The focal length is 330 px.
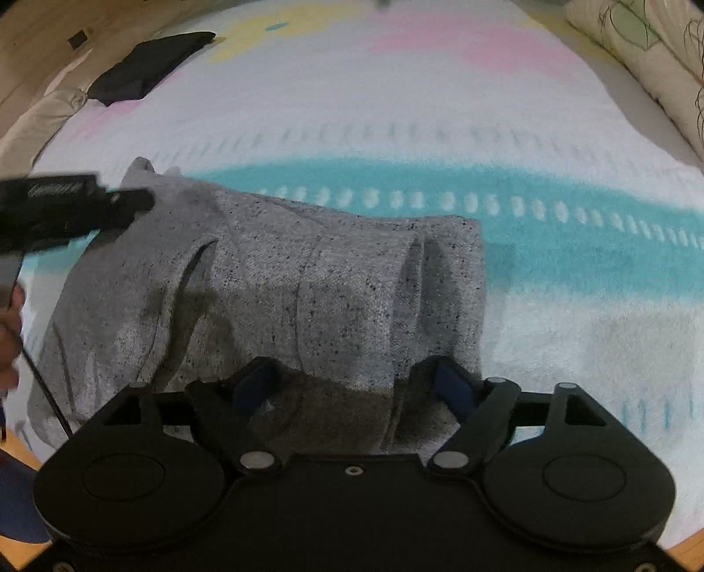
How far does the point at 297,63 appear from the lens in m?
0.342

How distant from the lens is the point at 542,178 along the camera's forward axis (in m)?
0.216

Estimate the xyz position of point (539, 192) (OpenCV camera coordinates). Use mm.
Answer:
(133, -76, 207)

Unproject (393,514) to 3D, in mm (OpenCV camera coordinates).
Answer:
(6, 35, 44)

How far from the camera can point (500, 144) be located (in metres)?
0.239

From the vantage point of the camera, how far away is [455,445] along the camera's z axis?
6.1 cm

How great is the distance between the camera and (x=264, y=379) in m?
0.114

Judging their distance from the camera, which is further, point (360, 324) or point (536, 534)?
point (360, 324)

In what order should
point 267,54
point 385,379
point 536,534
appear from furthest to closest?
point 267,54 > point 385,379 > point 536,534

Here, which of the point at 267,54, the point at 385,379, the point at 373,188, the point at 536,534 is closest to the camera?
the point at 536,534

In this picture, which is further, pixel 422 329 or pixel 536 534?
pixel 422 329

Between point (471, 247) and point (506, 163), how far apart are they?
0.130m

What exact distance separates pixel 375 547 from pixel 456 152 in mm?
251

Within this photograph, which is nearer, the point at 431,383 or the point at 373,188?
the point at 431,383

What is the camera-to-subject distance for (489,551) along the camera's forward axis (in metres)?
0.035

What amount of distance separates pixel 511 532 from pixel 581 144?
1.087 feet

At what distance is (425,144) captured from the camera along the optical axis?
23.1 cm

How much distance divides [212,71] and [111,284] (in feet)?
1.270

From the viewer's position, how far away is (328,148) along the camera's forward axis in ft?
0.742

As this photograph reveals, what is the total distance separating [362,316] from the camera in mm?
125

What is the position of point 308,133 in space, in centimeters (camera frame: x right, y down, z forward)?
(-4.1, -12.9, 23.8)

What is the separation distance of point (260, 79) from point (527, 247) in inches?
13.53

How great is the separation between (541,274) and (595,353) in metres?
0.056
